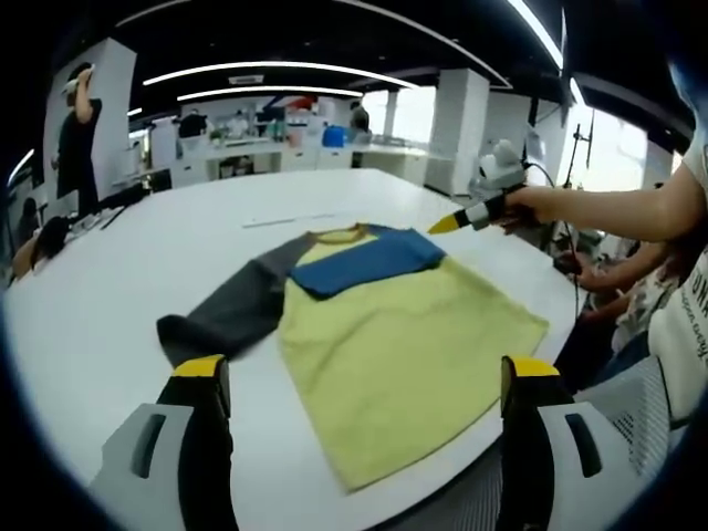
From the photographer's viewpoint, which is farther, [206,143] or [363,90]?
[363,90]

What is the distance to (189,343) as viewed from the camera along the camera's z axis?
0.21 m

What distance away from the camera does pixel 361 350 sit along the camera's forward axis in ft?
0.82

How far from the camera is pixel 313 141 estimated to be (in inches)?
91.88

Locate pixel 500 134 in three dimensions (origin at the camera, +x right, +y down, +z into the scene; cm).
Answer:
(271.8, -251.1, 357.3)

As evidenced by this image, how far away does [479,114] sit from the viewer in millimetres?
3438

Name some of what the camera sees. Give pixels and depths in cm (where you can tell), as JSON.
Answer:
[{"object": "garment", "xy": [381, 326], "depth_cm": 28.5}, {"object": "broad white table", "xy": [121, 254]}, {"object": "brown ribbed collar", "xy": [342, 232], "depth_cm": 49.8}]

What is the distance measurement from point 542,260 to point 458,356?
47.6 cm

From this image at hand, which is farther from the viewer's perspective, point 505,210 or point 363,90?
point 363,90

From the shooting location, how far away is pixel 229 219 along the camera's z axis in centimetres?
52.4

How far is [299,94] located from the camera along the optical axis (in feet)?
16.95

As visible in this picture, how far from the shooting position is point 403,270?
394 millimetres

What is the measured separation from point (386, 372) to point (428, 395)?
52mm

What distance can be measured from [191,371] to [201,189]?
3.175 ft

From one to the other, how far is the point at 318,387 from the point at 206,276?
269mm

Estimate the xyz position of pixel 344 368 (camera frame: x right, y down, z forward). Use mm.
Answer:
(-20, 113, 228)

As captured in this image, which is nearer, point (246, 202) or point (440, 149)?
point (246, 202)

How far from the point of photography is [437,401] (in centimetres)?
19.9
